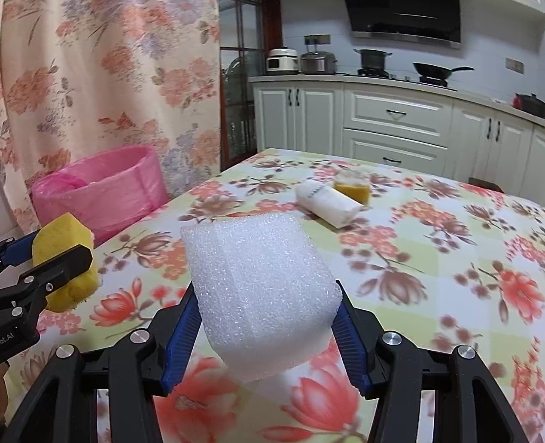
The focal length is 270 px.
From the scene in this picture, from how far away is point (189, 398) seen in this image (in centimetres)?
14.5

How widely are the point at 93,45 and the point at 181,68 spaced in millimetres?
265

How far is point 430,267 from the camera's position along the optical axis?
240 millimetres

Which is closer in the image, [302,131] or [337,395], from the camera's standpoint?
[337,395]

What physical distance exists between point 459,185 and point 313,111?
60.35 inches

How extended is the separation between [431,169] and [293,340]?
1.752 meters

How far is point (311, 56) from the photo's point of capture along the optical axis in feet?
5.810

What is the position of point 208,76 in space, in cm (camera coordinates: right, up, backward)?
(-19.0, 43.9, -70.3)

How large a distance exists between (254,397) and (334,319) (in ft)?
0.327

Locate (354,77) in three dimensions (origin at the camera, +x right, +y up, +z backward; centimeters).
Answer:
(53.6, 92.8, -147.2)

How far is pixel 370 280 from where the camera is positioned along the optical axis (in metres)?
0.234

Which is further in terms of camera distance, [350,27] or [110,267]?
[350,27]

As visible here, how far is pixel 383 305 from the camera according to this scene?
0.679 feet

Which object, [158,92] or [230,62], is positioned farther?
[230,62]

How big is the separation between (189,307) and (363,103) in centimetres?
177.5

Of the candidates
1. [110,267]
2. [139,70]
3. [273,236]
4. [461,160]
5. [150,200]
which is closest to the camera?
[273,236]

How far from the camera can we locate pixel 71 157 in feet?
1.422

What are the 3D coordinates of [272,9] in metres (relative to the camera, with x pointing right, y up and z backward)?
(0.024, 1.990, -1.908)

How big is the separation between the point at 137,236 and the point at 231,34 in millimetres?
2196

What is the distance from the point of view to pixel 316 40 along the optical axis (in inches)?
76.82

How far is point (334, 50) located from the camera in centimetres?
190.6

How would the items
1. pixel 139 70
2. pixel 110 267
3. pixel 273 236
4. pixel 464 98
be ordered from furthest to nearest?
pixel 464 98
pixel 139 70
pixel 110 267
pixel 273 236

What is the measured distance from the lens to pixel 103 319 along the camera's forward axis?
0.201m
